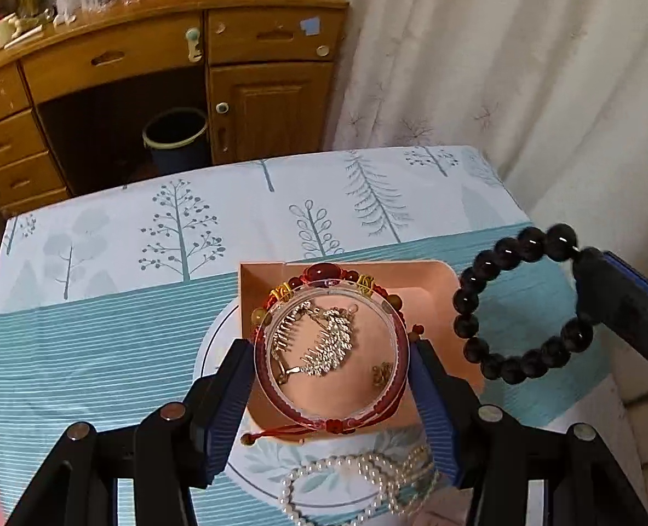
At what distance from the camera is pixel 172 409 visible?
0.07 metres

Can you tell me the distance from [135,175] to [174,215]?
1033mm

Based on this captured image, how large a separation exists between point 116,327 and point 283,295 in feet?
0.67

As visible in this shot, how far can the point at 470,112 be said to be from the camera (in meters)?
0.49

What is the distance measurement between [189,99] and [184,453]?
1270mm

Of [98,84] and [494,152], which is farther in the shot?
[98,84]

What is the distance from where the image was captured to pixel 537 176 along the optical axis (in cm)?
39.8

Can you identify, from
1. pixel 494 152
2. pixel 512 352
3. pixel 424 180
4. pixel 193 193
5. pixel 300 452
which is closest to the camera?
pixel 300 452

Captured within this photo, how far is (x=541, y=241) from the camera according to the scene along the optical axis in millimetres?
108

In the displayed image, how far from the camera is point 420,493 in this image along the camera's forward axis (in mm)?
211

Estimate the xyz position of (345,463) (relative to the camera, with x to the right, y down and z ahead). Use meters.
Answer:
(0.016, 0.150, 0.221)

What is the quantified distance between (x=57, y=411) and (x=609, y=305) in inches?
13.96

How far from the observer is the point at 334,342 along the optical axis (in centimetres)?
12.3

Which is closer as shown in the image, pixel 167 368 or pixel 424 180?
pixel 167 368

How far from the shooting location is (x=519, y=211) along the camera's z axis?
0.40m

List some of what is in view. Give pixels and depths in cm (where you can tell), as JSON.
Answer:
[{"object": "pearl necklace", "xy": [356, 488]}, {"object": "silver necklace", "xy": [323, 346]}, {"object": "wooden desk", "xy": [137, 56], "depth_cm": 59.6}, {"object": "pink tray", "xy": [433, 283], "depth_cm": 29.3}, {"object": "beaded cord", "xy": [274, 392]}]

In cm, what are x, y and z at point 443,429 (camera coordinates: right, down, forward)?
(3.1, 4.3, 7.6)

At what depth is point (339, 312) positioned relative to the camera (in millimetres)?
129
